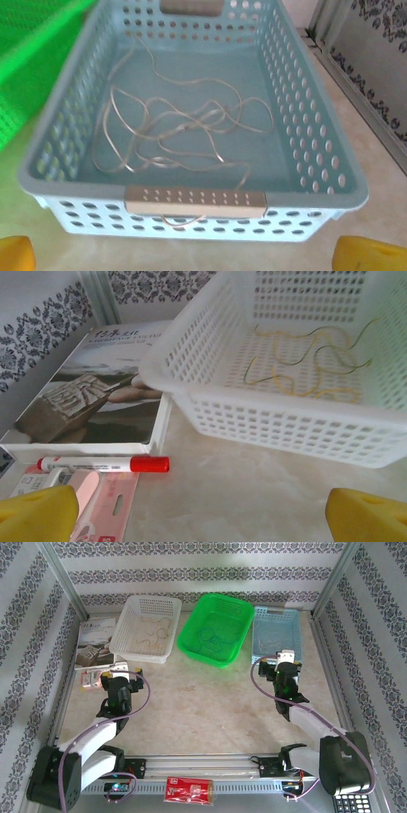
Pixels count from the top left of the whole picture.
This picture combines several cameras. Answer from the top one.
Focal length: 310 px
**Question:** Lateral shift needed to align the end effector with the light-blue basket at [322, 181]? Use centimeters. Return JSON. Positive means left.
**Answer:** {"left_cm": -10.2}

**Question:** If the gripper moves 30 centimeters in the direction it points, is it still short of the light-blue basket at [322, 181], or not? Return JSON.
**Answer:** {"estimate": false}

